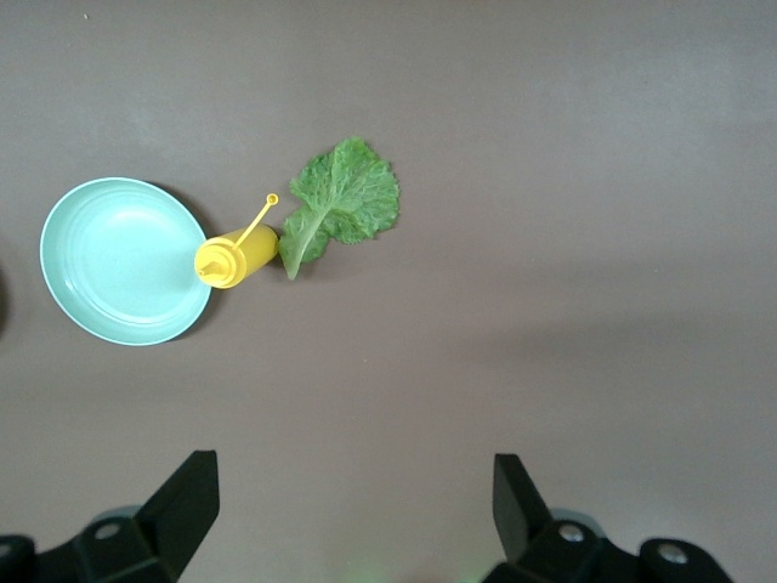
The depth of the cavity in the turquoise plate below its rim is 2 centimeters.
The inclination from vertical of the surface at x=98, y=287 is 85°.
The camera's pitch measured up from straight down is 14°.
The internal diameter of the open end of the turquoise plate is 19 centimeters.
